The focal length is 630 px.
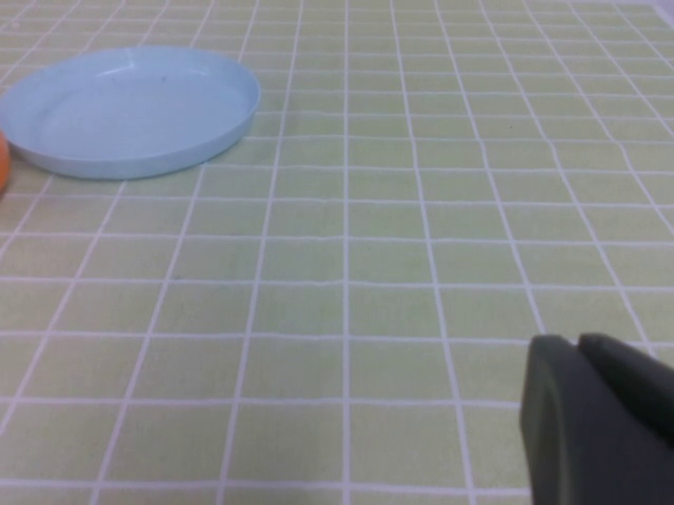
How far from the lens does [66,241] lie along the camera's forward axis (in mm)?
345

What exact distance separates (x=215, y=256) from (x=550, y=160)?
23.5 cm

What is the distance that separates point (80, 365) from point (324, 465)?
11.7 centimetres

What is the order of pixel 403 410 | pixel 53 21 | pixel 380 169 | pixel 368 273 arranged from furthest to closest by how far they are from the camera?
pixel 53 21 > pixel 380 169 > pixel 368 273 > pixel 403 410

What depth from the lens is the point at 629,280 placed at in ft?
1.10

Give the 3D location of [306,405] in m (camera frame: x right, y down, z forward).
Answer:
(-0.009, 0.062, 0.268)

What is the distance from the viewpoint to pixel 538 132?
45.5cm

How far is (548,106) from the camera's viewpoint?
0.48 m

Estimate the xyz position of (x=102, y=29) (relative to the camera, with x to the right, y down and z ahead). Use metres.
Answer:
(-0.202, -0.206, 0.572)

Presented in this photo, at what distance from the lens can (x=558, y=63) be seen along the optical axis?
1.796 ft

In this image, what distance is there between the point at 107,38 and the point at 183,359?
384mm

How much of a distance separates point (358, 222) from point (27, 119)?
0.24 metres

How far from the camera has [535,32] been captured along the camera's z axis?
0.60m

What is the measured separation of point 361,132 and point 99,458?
0.28 m

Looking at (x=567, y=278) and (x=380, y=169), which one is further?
(x=380, y=169)

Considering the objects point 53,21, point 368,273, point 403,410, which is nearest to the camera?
point 403,410

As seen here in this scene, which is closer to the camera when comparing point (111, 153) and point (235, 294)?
point (235, 294)

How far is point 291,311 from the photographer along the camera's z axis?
31.0 cm

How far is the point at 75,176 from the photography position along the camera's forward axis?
38.5cm

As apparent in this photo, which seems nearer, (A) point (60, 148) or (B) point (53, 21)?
(A) point (60, 148)

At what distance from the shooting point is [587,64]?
548 mm

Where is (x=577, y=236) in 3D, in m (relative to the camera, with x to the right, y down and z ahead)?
(0.142, -0.014, 0.364)

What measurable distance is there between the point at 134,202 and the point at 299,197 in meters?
0.10
